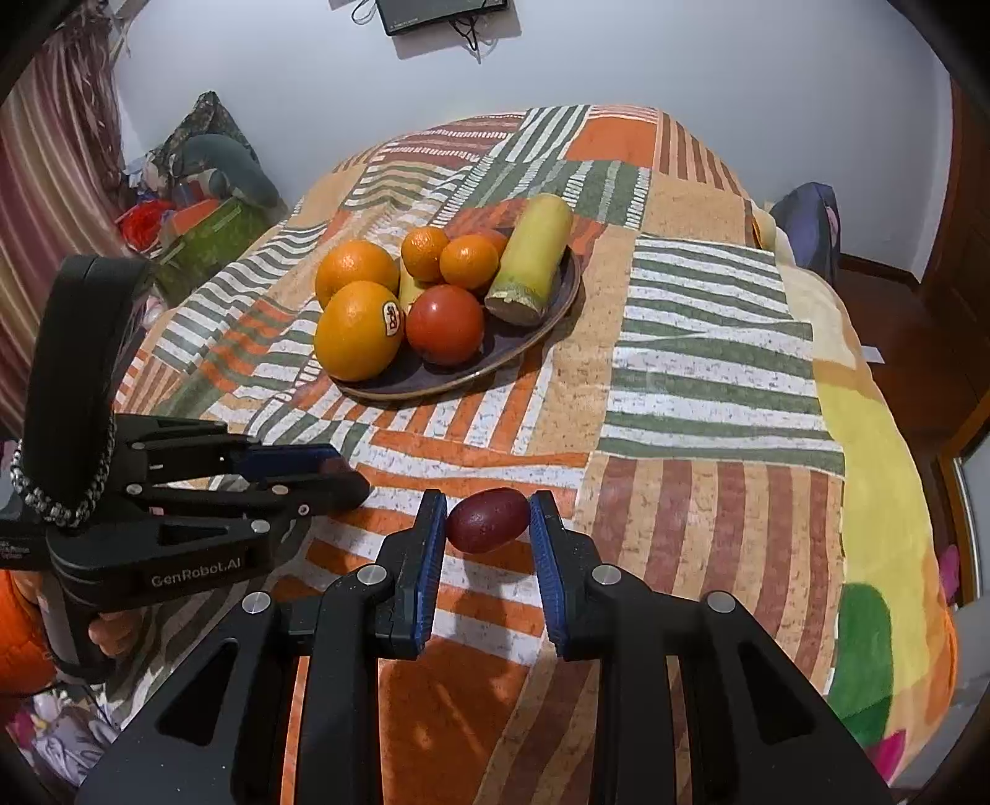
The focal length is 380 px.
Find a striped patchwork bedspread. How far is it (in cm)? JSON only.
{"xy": [703, 417], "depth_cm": 17.1}
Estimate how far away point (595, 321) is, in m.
0.222
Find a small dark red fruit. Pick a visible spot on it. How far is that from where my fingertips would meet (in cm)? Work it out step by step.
Where the fingertips would meet: at (487, 516), depth ≈ 12.9 cm
Small dark red fruit: at (489, 518), depth ≈ 11.3 cm
Ahead = object depth − fingertip depth = 11.3 − 12.9 = -1.6 cm
Right of the fingertips ≈ 0.1 cm
Down from the fingertips ≈ -0.4 cm
Total distance = √(ahead² + right² + down²) = √((-1.6)² + 0.1² + (-0.4)²) = 1.7 cm
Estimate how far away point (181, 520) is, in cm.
8.9
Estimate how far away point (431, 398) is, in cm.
21.2
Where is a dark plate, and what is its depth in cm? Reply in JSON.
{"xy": [407, 378], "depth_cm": 23.0}
